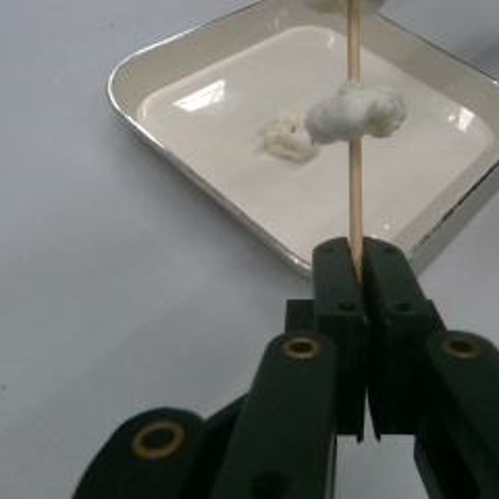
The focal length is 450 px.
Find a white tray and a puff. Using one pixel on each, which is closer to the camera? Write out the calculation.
White tray: pixel (202, 88), depth ≈ 21.8 cm
Puff: pixel (364, 111), depth ≈ 8.3 cm
Depths: 8.3 < 21.8
Answer: puff
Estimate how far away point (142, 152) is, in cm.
19.3
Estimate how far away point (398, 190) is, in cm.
19.6
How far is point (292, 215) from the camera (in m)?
0.181
